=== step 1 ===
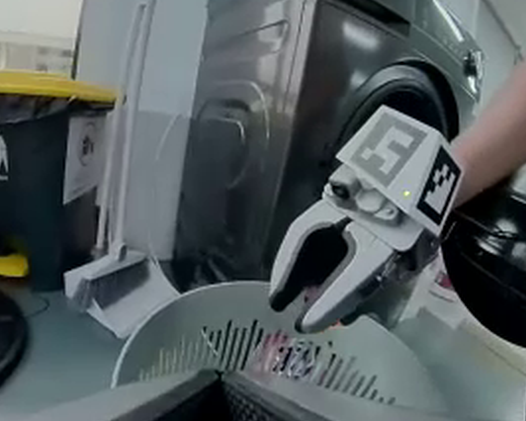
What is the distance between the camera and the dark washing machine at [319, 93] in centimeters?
42.8
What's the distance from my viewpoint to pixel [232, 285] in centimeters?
37.9
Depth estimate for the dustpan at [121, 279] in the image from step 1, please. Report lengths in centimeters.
70.2
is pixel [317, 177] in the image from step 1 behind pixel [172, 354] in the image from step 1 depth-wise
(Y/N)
Y
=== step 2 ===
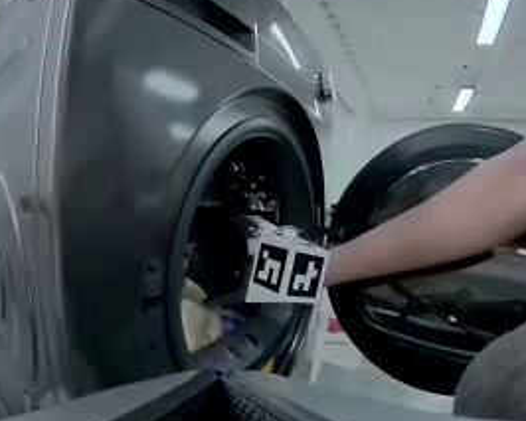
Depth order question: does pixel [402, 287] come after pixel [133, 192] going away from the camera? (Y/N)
Y
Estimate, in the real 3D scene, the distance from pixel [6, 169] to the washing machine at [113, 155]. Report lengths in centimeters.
11.2
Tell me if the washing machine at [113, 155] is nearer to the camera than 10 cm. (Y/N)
N
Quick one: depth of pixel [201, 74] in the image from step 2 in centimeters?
24.3
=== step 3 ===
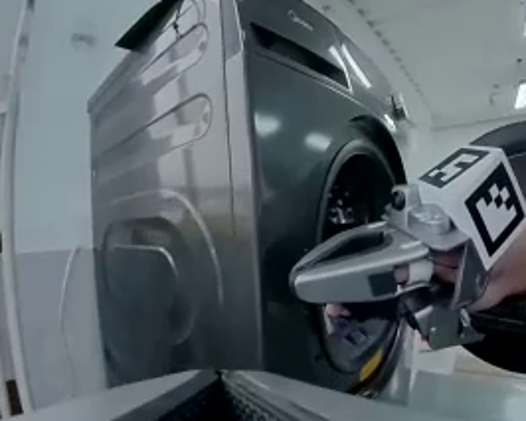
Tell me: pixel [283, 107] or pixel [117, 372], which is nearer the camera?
pixel [283, 107]
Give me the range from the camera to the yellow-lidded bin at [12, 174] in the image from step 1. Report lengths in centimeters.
53.8
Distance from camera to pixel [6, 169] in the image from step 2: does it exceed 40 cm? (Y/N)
N
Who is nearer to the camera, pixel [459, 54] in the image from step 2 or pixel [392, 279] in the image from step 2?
pixel [392, 279] in the image from step 2
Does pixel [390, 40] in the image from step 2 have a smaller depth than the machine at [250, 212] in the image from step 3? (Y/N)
N
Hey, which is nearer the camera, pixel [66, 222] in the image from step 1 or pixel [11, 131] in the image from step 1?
pixel [11, 131] in the image from step 1
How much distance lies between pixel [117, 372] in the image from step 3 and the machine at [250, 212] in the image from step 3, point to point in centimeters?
49.6
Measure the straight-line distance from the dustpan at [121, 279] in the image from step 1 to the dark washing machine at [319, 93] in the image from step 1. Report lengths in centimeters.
63.0
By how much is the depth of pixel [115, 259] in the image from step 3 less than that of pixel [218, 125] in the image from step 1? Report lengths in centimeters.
15.0
